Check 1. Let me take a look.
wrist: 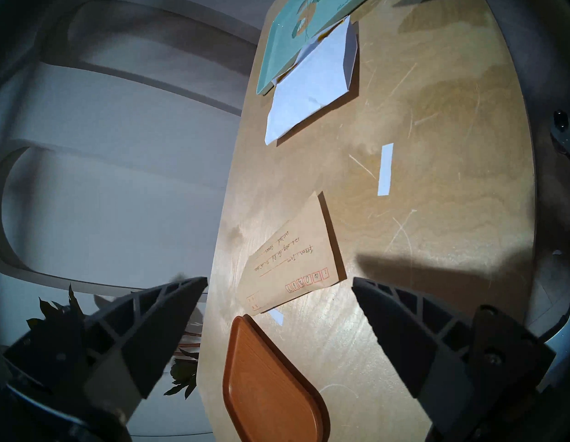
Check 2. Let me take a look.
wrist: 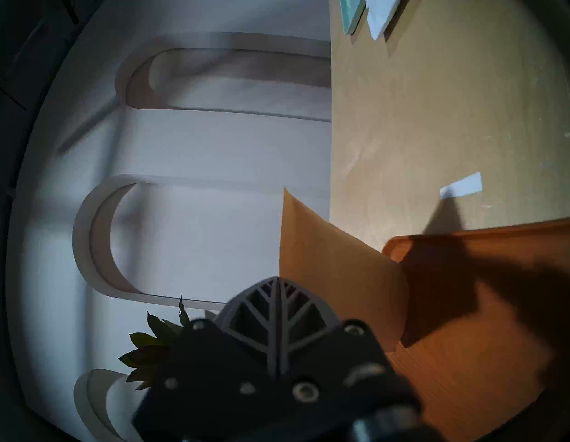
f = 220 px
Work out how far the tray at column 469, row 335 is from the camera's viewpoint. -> 13 cm
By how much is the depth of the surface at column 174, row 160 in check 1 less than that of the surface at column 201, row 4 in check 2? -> 32 cm
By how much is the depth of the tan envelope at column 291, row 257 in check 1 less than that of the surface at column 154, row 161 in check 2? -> 114 cm
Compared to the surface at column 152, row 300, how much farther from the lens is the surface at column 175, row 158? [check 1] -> 125 cm
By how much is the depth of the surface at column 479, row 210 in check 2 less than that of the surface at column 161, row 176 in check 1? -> 129 cm
